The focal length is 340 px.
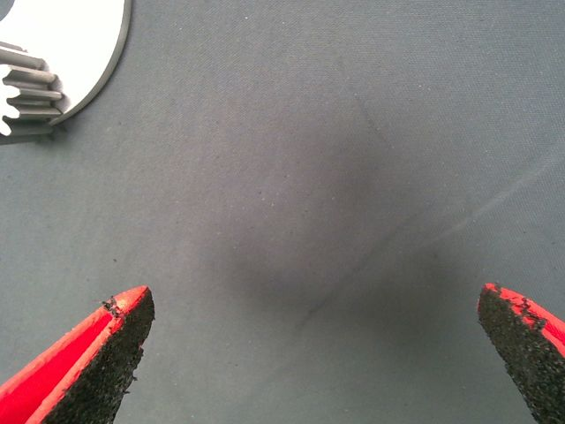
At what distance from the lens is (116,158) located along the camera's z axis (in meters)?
0.172

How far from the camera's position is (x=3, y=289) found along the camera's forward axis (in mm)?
192

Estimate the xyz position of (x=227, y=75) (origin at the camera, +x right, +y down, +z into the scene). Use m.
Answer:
(-0.029, -0.062, 0.160)

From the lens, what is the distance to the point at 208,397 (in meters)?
0.215

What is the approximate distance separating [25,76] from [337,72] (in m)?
0.133

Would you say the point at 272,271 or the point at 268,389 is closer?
the point at 272,271

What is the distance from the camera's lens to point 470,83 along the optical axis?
0.159 m

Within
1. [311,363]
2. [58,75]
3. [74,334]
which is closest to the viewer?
[74,334]

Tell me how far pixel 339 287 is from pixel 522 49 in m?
0.146

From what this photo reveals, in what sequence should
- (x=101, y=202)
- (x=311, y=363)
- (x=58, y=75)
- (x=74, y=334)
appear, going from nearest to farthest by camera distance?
(x=74, y=334) → (x=58, y=75) → (x=101, y=202) → (x=311, y=363)

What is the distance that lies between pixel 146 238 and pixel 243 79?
0.098 m

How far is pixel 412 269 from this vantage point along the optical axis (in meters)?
0.187

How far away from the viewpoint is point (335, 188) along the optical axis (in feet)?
0.573

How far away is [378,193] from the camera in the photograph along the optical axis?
6.88 inches

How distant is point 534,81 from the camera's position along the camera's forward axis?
6.23 inches

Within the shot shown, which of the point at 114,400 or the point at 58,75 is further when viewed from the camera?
the point at 58,75

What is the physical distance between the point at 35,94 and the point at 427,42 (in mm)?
172

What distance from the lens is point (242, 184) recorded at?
17.5 cm

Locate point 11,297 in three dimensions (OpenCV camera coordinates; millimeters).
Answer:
(-159, 52, 194)

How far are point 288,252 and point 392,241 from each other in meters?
0.056

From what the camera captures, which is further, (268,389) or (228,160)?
(268,389)

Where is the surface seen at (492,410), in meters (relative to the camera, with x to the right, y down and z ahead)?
(0.129, 0.129, 0.212)
